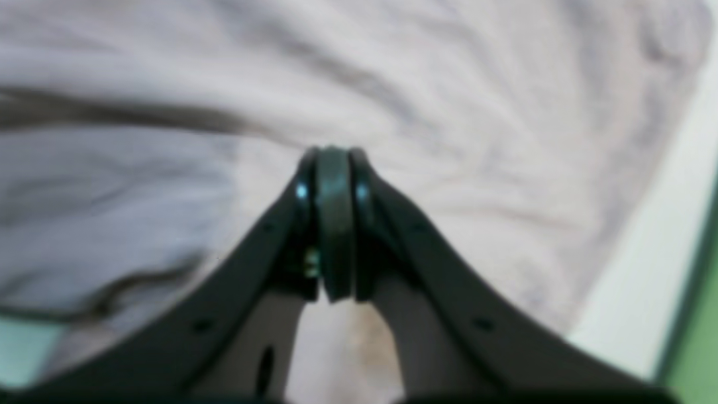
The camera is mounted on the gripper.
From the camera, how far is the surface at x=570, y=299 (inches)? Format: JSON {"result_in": 8.5}
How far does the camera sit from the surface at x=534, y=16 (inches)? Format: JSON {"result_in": 7.5}
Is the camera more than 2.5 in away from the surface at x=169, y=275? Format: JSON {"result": true}
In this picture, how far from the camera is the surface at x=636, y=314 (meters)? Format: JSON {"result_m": 0.233}
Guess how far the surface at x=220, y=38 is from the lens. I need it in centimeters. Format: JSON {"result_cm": 14.4}
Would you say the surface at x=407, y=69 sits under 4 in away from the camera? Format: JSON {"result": false}
